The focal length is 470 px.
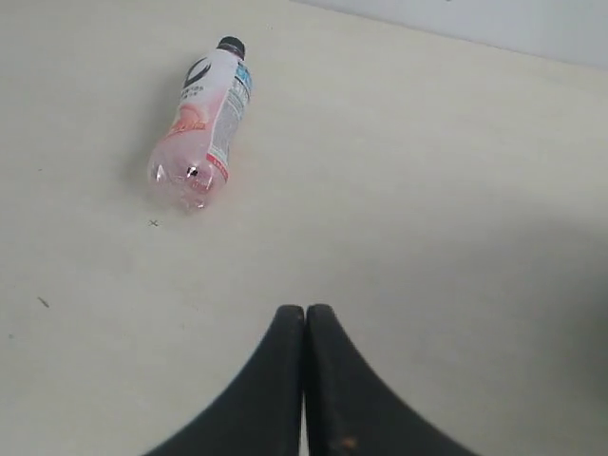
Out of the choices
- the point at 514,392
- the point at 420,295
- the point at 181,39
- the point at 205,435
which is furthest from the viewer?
the point at 181,39

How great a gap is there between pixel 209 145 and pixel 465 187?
24.3cm

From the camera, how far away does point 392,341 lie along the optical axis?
35.8 cm

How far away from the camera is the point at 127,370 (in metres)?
0.34

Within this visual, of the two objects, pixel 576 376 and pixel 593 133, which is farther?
pixel 593 133

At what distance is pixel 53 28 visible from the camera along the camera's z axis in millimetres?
607

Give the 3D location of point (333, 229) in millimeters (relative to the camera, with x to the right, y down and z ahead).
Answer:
(28, 17, 421)

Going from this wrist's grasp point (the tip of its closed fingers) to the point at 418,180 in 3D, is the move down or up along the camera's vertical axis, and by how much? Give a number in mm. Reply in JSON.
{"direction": "up", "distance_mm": 61}

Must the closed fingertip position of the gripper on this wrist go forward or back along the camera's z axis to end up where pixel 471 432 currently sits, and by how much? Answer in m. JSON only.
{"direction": "forward", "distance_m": 0.200}

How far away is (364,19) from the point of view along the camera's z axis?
62.3cm

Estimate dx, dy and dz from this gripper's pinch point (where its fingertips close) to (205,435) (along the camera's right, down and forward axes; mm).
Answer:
(-13, -1, -56)

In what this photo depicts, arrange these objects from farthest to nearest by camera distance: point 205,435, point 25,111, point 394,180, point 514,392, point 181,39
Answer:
point 181,39
point 25,111
point 394,180
point 514,392
point 205,435

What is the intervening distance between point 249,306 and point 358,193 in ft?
0.50

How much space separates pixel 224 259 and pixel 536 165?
318mm

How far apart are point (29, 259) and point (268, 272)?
0.20m

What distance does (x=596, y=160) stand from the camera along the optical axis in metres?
0.47

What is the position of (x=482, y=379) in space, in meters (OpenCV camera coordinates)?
(0.130, 0.122, 0.342)

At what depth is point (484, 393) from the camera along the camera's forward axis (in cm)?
33.6

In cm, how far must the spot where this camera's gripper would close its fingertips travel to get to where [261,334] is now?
25.2

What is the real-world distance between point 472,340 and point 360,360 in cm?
30.2

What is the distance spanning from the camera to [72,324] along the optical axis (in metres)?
0.37

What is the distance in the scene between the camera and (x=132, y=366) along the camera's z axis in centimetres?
34.7

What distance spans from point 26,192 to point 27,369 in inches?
7.00

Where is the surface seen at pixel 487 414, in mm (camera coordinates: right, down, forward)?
(128, 142, 327)

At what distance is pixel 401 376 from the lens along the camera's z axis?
0.34 metres

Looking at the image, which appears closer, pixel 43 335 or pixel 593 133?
pixel 43 335
